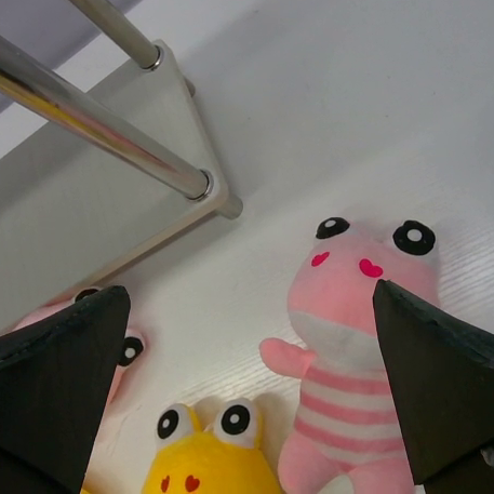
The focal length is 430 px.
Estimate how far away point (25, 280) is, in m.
0.43
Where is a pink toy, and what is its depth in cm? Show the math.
Pixel: (345, 434)
Edges: (342, 474), (353, 225)
Apparent size = √((353 − 342)² + (474 − 225)²) = 249 px
True size ≈ 17.3 cm
Depth = focal length × true size ÷ apparent size = 430 × 17.3 ÷ 249 = 29.9 cm
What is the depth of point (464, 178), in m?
0.35
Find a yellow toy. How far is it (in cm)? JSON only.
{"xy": [215, 461], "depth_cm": 30.9}
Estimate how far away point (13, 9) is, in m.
0.51
